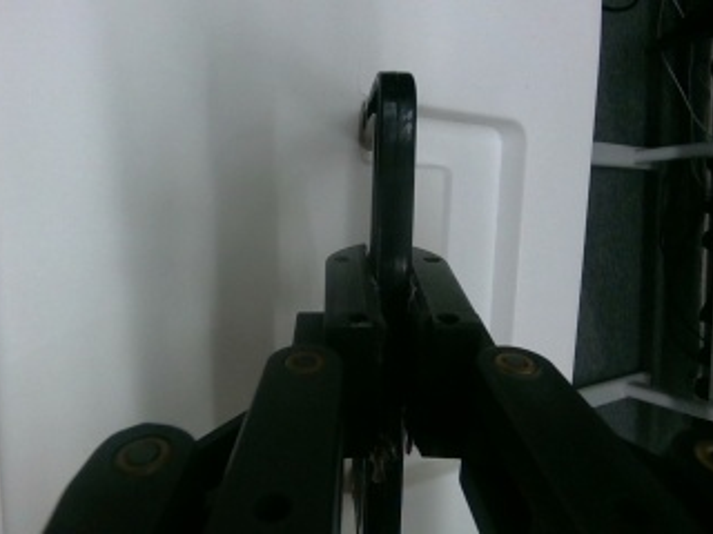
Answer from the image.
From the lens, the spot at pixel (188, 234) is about 16.2 cm away.
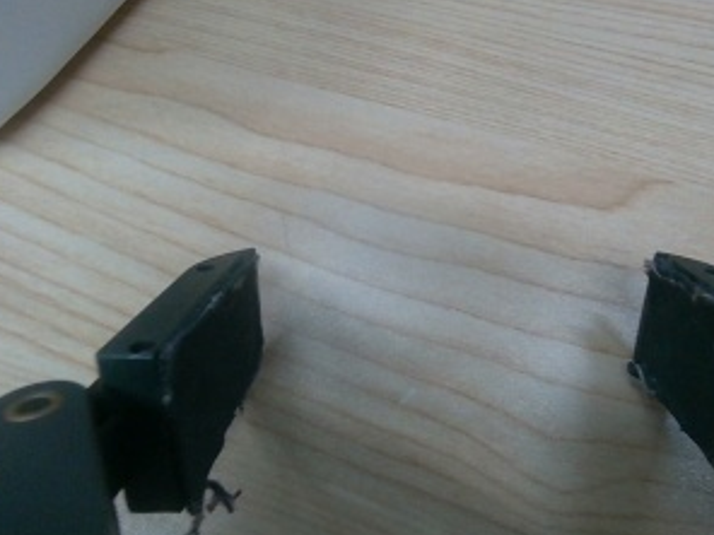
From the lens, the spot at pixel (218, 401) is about 7.6 cm away.
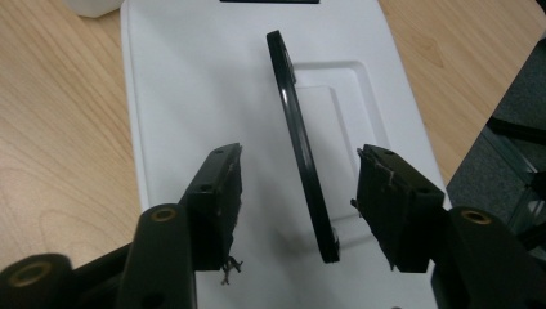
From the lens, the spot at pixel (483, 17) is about 28.3 cm away.
